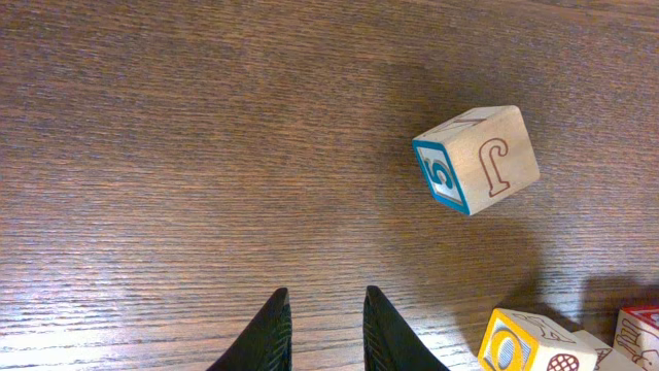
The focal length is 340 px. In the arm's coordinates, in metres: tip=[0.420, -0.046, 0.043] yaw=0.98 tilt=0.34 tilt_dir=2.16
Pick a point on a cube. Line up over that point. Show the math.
Cube: at (475, 153)
Going straight down, the gripper lands at: (312, 246)
Error right in the image ≈ 0.054 m
Error up in the image ≈ 0.041 m
Image right, in the arm's axes = (cos(yaw), sin(yaw)) = (cos(0.98), sin(0.98)) = (0.557, 0.830)
Image up, in the arm's axes = (-sin(yaw), cos(yaw)) = (-0.830, 0.557)
Move = error right × image right + error up × image up = 0.054 × (0.557, 0.830) + 0.041 × (-0.830, 0.557) = (-0.004, 0.068) m
Goal = tip + move = (0.420, -0.046) + (-0.004, 0.068) = (0.416, 0.022) m
Distance to move = √((-0.004)² + 0.068²) = 0.068 m
Lined up to begin with (within 0.02 m)? 0.068 ≥ 0.02, so no
